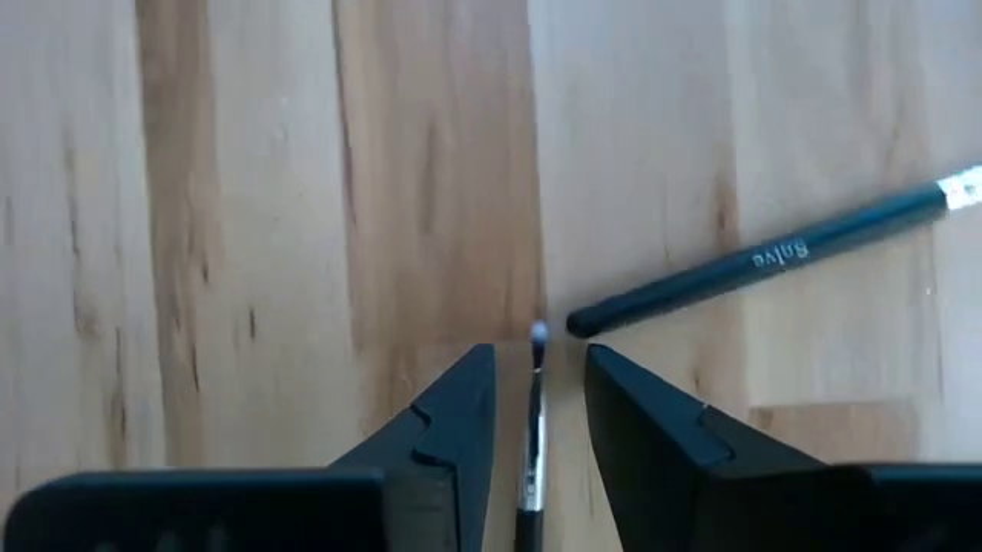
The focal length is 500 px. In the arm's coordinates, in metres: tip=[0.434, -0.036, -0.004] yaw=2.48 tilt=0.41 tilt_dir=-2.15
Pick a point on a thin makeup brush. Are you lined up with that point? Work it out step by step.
Thin makeup brush: pixel (534, 430)
Where the gripper would land: (549, 362)
Offset right in the image ≈ -0.004 m
Offset up in the image ≈ -0.014 m
Image right, in the arm's axes = (cos(yaw), sin(yaw)) = (cos(2.48), sin(2.48)) = (-0.789, 0.614)
Image up, in the arm's axes = (-sin(yaw), cos(yaw)) = (-0.614, -0.789)
Move = offset right × image right + offset up × image up = -0.004 × (-0.789, 0.614) + (-0.014) × (-0.614, -0.789) = (0.012, 0.009) m
New position = tip + move = (0.434, -0.036) + (0.012, 0.009) = (0.446, -0.027) m
Length of the move = √(0.012² + 0.009²) = 0.015 m
Lined up (within 0.02 m)? 0.015 < 0.02, so yes
